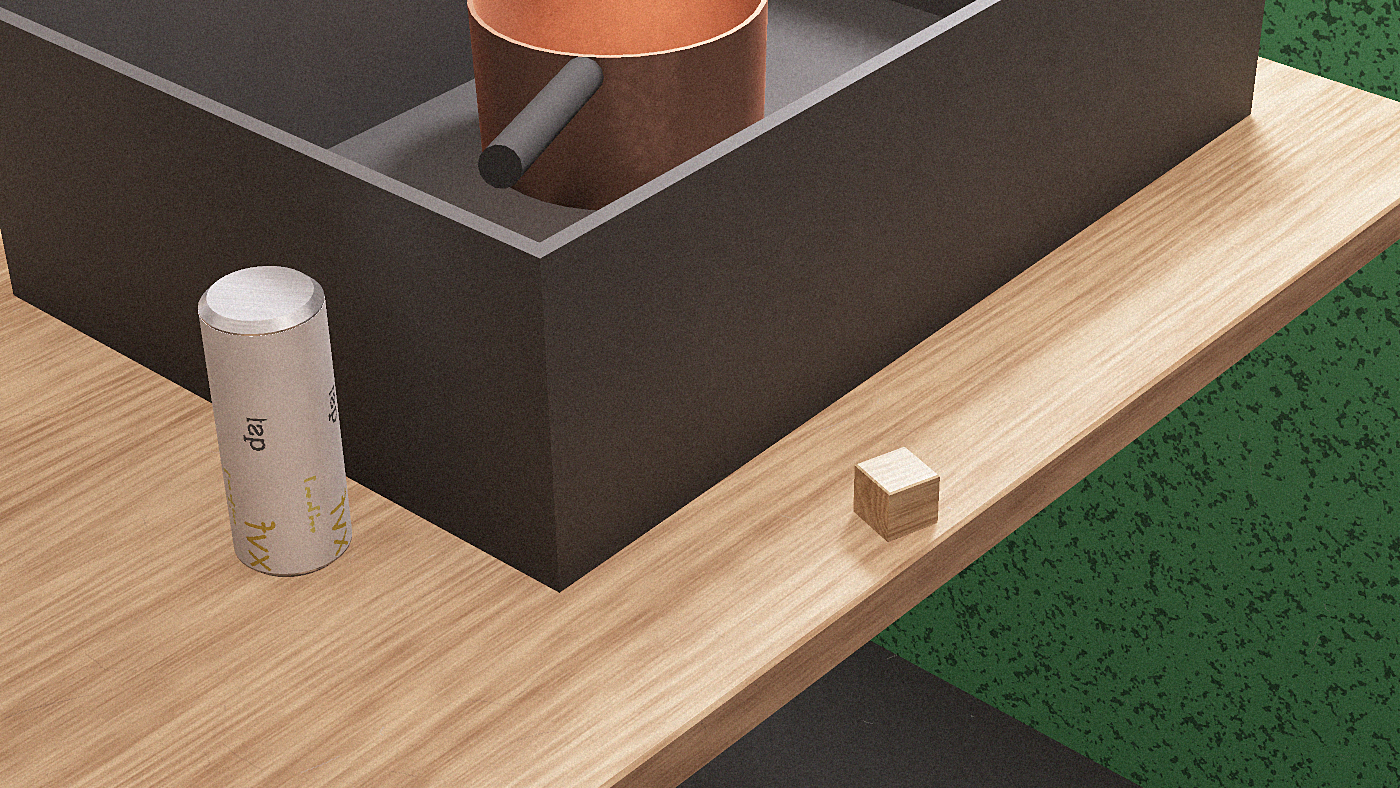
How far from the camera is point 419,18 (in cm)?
142.3

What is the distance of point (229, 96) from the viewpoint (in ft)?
4.362

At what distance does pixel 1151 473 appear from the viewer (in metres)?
1.848

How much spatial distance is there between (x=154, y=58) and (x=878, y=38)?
0.473m

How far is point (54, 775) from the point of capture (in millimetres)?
960

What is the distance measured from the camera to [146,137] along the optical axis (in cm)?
111.8

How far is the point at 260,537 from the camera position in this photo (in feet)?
3.447

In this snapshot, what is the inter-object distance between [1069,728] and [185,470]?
1088 millimetres

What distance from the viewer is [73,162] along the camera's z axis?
1172 millimetres

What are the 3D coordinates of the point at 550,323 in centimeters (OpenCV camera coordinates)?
(-6.1, -2.9, 98.1)

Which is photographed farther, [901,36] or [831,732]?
[831,732]

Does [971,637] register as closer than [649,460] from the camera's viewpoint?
No

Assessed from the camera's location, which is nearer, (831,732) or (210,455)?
(210,455)

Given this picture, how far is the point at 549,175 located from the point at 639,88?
7.8 cm

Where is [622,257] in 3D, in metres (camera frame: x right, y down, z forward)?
(-0.032, -0.057, 1.003)

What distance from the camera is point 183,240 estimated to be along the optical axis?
1.136m

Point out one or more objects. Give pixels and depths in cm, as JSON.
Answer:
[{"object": "can", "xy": [276, 419], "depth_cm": 101.5}]

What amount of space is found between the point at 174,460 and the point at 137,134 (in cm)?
15.5
